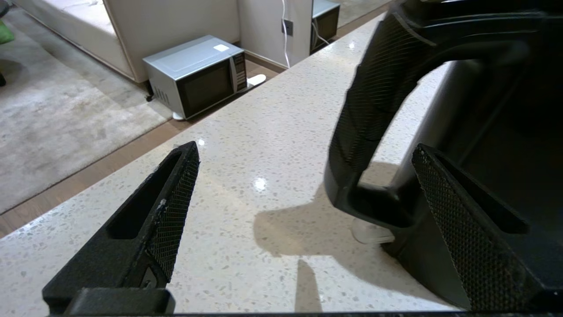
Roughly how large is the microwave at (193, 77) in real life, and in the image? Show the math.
Actual span ≈ 55.3 cm
Edges: (153, 92), (244, 59)
Span in the image = sqrt((244 - 153)^2 + (92 - 59)^2) = 97 px
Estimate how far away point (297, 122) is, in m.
0.334
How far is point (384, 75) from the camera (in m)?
0.113
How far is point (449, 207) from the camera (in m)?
0.091
